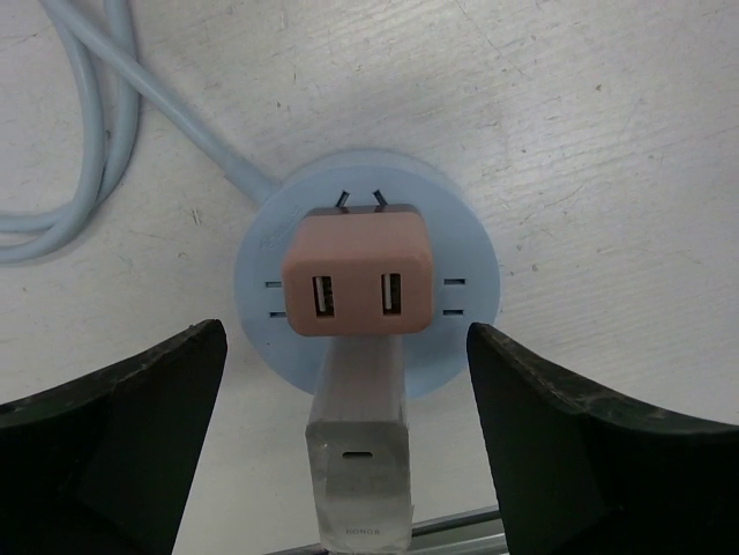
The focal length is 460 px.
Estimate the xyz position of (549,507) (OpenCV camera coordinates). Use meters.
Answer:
(0.035, 0.042, 0.084)

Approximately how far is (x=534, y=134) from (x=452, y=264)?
0.060m

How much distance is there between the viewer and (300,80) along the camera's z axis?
0.548 feet

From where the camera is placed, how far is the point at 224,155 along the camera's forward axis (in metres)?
0.178

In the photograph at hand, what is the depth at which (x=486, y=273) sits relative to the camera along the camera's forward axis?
0.165m

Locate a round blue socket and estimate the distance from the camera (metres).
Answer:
[265, 250], 0.164 metres

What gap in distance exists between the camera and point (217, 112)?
0.173 meters

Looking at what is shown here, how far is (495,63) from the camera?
162 mm

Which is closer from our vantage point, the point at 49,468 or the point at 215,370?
the point at 49,468

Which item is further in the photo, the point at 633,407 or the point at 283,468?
the point at 283,468

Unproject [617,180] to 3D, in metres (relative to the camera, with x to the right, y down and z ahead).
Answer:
(0.101, -0.040, 0.177)

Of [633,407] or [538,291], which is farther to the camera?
[538,291]

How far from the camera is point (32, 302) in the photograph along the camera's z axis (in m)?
0.211

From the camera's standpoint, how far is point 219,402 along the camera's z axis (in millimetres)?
230

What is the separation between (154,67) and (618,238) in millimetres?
195

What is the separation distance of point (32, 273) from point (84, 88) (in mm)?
91

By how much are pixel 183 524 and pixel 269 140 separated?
0.232 metres

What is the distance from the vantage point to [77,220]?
0.605 ft
